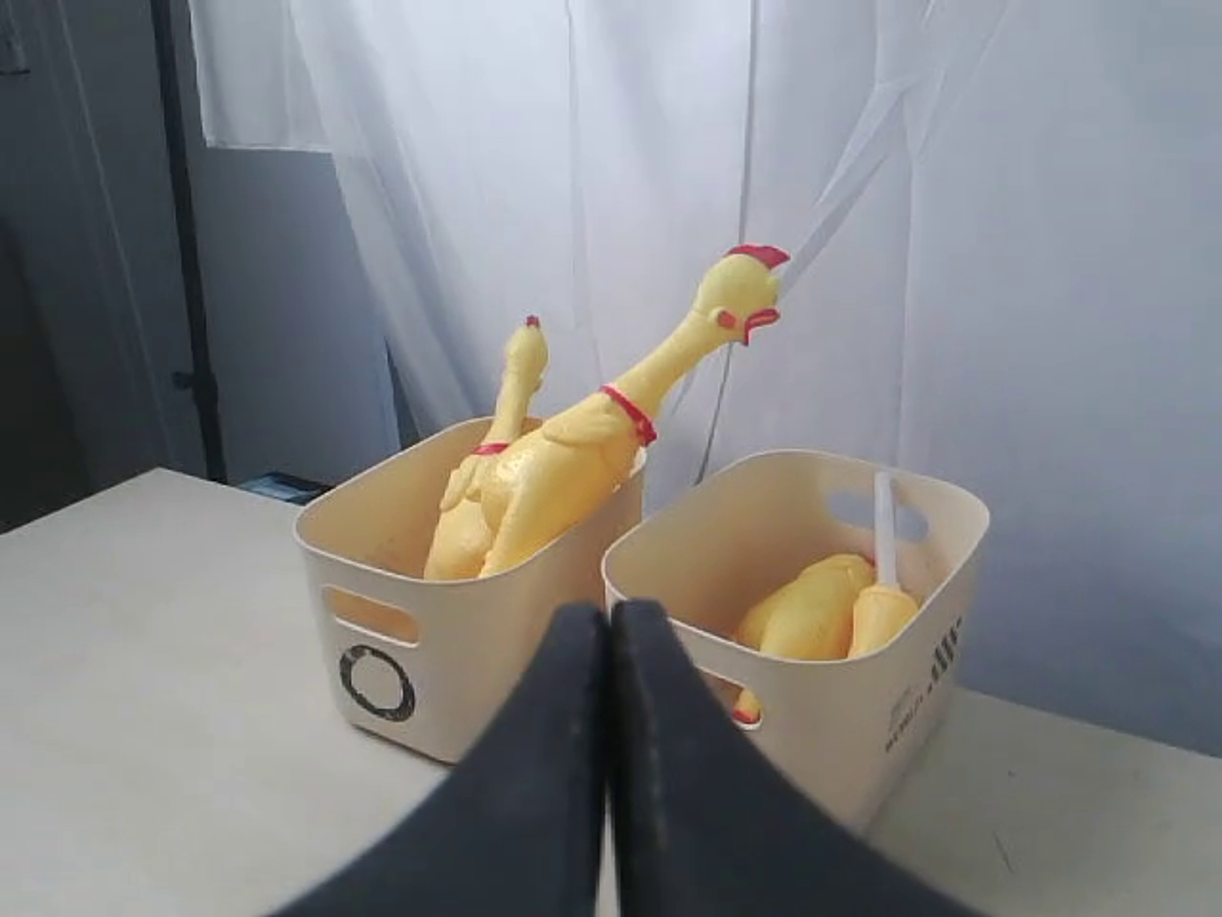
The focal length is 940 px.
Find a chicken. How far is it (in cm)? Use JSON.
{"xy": [545, 486], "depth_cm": 59.7}
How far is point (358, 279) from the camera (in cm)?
125.5
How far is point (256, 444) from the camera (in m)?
1.536
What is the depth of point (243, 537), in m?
0.901
